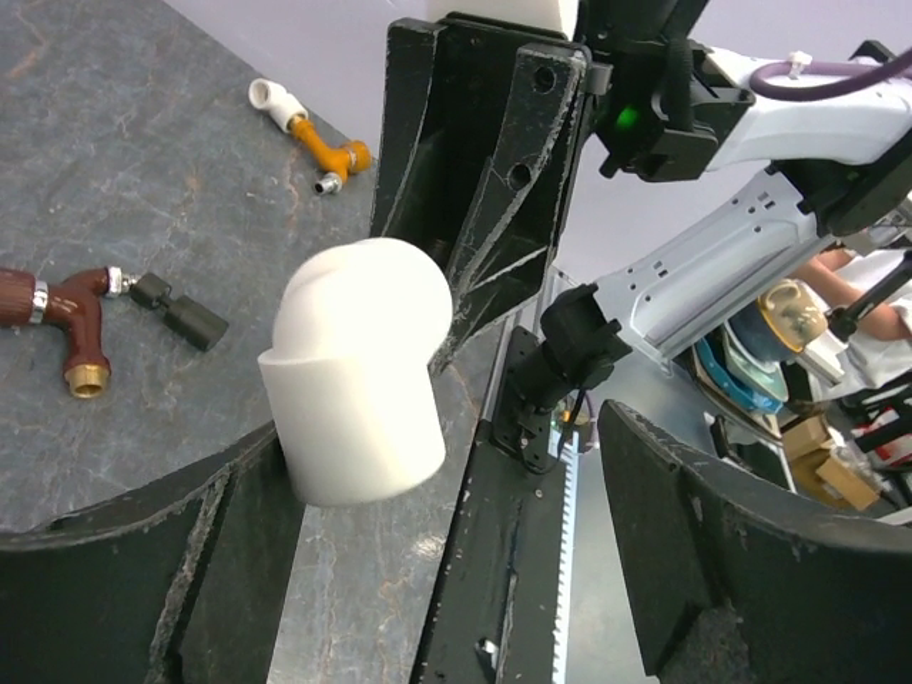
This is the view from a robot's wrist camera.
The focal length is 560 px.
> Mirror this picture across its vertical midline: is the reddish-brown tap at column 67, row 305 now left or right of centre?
right
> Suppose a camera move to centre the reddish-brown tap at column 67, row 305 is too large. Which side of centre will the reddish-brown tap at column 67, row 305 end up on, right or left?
right
